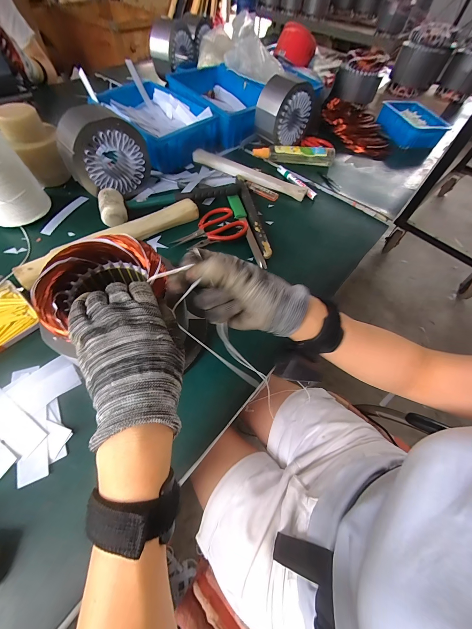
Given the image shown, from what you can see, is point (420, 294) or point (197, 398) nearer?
point (197, 398)

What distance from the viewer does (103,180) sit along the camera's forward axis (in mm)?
471

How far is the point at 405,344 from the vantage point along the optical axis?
30.9 cm

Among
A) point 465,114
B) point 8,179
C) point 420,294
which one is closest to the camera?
point 8,179

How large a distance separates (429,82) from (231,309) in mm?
1695

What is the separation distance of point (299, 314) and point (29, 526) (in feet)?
1.189

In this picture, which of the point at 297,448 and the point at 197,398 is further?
the point at 297,448

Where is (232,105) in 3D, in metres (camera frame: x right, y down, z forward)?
(-0.010, -0.640, 0.731)

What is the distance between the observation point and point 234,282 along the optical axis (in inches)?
9.02

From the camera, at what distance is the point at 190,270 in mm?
232

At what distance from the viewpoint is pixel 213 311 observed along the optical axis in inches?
9.93

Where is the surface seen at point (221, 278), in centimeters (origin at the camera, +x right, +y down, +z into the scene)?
(-1.4, -3.4, 22.8)

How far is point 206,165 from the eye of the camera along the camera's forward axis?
0.612 m

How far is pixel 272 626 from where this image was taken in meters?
0.321

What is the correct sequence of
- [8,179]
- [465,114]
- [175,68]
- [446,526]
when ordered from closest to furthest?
[446,526] → [8,179] → [175,68] → [465,114]

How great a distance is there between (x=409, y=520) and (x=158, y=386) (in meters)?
0.231

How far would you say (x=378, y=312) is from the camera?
132.8cm

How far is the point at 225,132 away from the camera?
24.75 inches

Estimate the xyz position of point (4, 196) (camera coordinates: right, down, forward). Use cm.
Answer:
(-40.2, -20.5, 41.6)

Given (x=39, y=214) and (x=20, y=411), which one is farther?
(x=39, y=214)

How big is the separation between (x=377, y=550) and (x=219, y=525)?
28.7 cm

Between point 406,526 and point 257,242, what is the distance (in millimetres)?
428

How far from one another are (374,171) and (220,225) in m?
0.500
